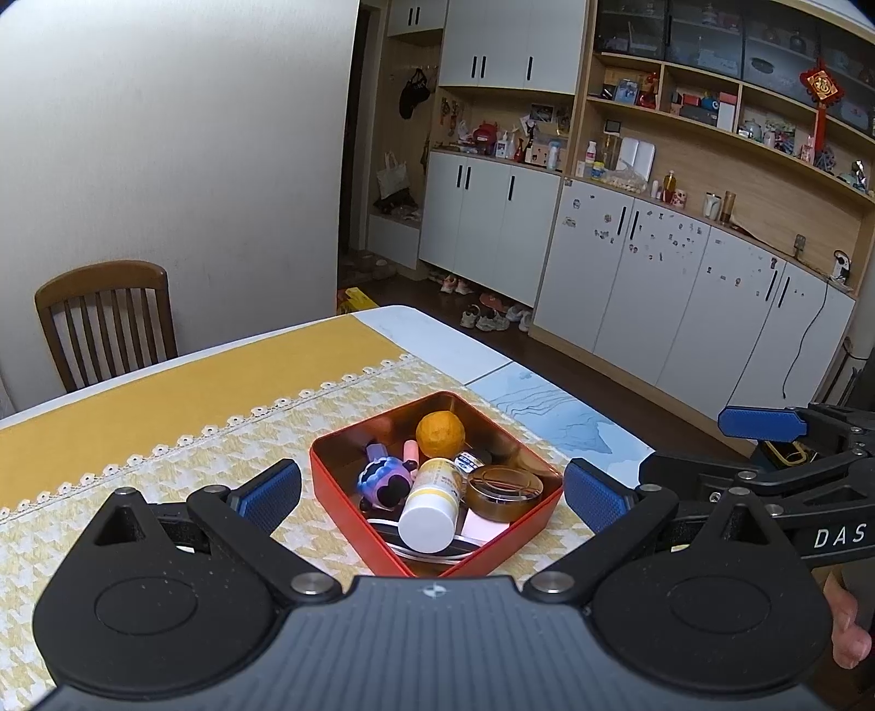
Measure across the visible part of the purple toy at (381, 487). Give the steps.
True span ≈ 4.9 cm
Opposite edges: (370, 504), (399, 460)
Span in the image = sqrt((399 - 370)^2 + (504 - 460)^2) = 53 px
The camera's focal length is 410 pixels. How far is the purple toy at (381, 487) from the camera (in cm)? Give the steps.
Depth = focal length * true span / span in the image = 410 * 4.9 / 53 = 37.9 cm
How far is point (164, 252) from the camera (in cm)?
100.3
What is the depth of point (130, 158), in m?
0.788
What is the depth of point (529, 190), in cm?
210.9
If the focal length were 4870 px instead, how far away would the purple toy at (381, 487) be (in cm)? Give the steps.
Depth = focal length * true span / span in the image = 4870 * 4.9 / 53 = 450.2 cm
